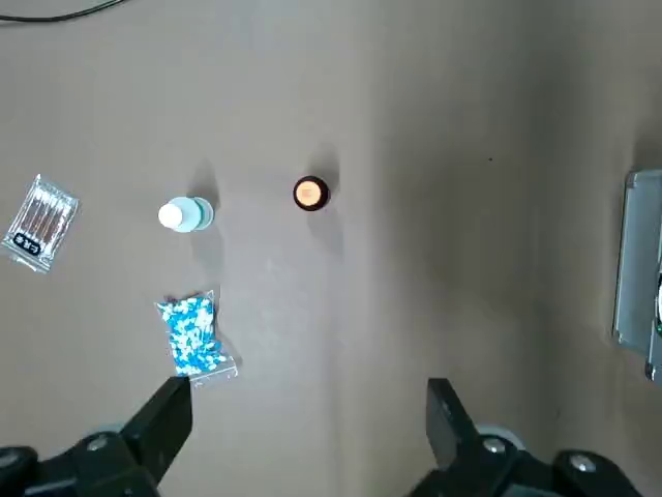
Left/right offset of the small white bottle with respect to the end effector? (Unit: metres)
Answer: 0.182 to the left
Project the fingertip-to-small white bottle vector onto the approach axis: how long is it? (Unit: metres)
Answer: 0.348
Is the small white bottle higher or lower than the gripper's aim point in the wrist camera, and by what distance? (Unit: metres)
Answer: 0.056 up
